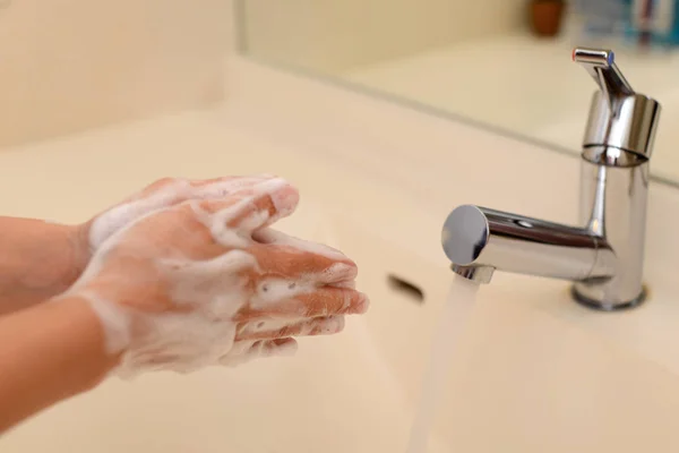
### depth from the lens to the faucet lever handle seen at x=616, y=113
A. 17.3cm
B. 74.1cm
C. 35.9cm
B. 74.1cm

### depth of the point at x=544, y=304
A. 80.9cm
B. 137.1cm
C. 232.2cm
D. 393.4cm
A. 80.9cm

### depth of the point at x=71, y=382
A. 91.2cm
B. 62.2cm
B. 62.2cm

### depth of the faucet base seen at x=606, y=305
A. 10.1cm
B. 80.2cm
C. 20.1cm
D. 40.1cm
B. 80.2cm

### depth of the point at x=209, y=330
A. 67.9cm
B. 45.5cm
A. 67.9cm

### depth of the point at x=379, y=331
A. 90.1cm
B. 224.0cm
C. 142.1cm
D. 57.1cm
A. 90.1cm

